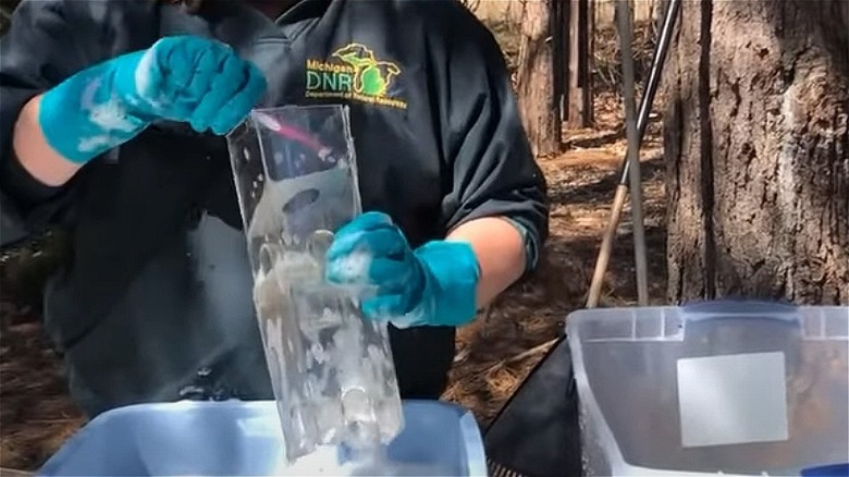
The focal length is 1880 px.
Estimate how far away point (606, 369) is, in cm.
184.6
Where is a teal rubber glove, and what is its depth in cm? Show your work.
Pixel: (149, 95)
Opposite edges: (40, 121), (258, 69)
Size in the image = √((258 − 40)² + (121 − 69)²) = 224 px
Physical size ≈ 19.6 cm
Distance from the camera = focal length × physical size / size in the image = 1880 × 19.6 / 224 = 164.5 cm
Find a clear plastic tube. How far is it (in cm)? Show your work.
Pixel: (293, 282)
Opposite edges: (280, 109), (345, 445)
Size in the image = √((345 − 280)² + (445 − 109)²) = 342 px
Physical size ≈ 30.6 cm
Distance from the camera = focal length × physical size / size in the image = 1880 × 30.6 / 342 = 168.2 cm
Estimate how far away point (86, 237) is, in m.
1.852
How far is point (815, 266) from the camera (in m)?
2.218
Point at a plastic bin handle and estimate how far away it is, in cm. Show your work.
Pixel: (740, 309)
Opposite edges: (681, 308), (796, 310)
Size in the image = √((796 − 681)² + (310 − 308)²) = 115 px
Physical size ≈ 11.3 cm
Distance from the camera = focal length × physical size / size in the image = 1880 × 11.3 / 115 = 184.7 cm
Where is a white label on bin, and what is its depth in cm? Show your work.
Pixel: (733, 400)
Opposite edges: (679, 405), (786, 394)
Size in the image = √((786 − 679)² + (405 − 394)²) = 108 px
Physical size ≈ 10.5 cm
Distance from the camera = focal length × physical size / size in the image = 1880 × 10.5 / 108 = 182.8 cm
